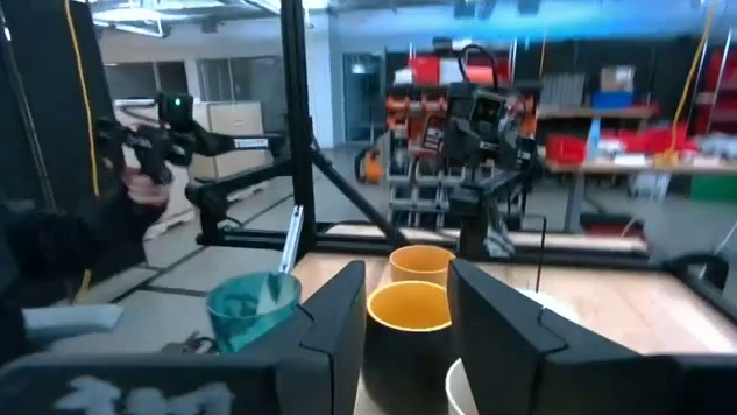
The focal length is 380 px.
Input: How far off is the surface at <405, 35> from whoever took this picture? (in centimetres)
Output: 460.7
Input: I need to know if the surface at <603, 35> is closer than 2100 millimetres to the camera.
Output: no
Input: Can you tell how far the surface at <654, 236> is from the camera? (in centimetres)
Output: 304.0
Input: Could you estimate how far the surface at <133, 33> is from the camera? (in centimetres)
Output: 434.1
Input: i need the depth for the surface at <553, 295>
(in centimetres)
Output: 62.9
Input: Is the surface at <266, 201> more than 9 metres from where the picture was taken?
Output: no
